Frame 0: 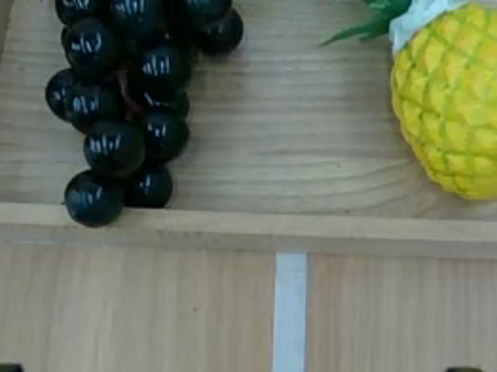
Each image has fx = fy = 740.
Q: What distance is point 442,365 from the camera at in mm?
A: 270
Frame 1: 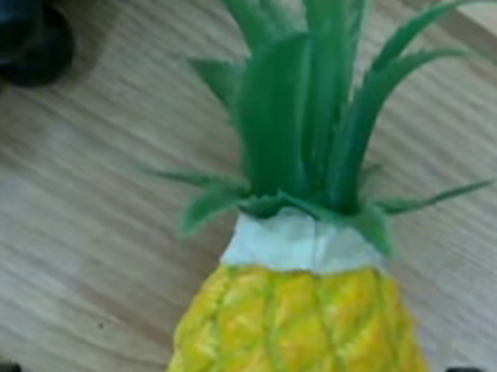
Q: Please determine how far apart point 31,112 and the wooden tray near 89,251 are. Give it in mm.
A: 40
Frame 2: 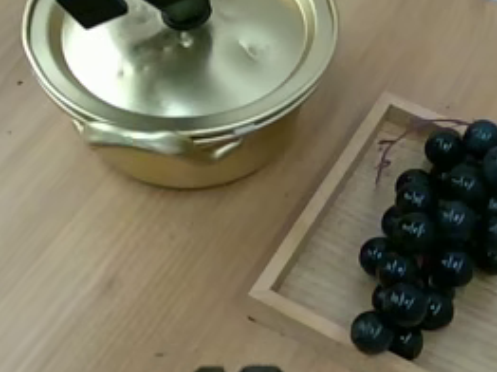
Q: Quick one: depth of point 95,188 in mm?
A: 437
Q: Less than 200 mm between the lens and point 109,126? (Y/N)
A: N
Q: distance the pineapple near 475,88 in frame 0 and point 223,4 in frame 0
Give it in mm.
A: 96
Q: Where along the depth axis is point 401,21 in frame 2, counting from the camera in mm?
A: 515
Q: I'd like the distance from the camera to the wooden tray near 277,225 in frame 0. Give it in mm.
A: 271
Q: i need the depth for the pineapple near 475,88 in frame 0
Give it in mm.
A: 237
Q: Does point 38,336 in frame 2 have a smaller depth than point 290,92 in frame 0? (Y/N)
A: N
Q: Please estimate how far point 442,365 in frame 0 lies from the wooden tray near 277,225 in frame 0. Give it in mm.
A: 82
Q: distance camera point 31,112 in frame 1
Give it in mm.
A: 202
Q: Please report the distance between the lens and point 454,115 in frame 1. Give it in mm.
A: 201
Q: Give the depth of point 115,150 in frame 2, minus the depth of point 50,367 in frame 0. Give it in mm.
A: 121
